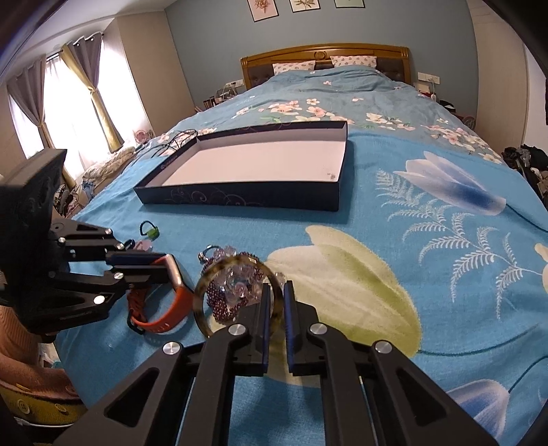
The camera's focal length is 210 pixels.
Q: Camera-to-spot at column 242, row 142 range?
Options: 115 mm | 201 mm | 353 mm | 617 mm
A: 353 mm
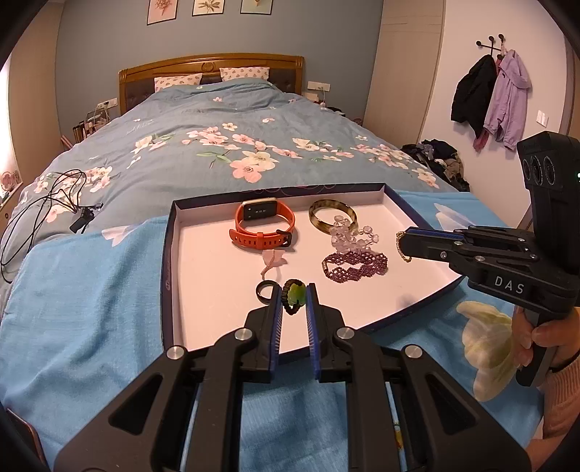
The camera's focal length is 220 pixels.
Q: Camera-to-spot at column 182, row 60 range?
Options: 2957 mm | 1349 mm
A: 1349 mm
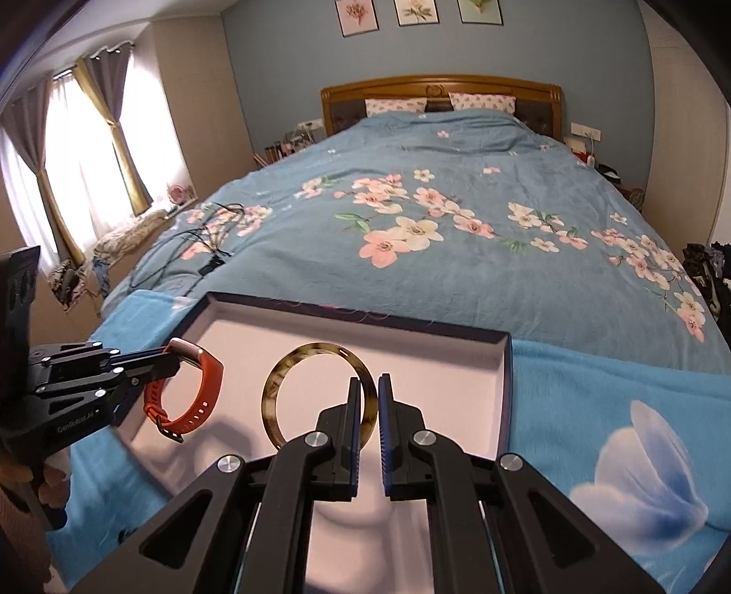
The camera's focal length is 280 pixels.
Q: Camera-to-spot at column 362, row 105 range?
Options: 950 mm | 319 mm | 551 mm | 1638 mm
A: 1638 mm
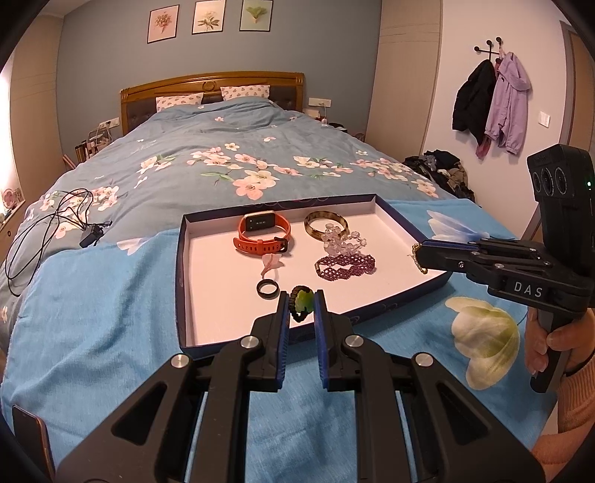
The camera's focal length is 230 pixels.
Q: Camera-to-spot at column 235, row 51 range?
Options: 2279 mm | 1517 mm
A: 1517 mm
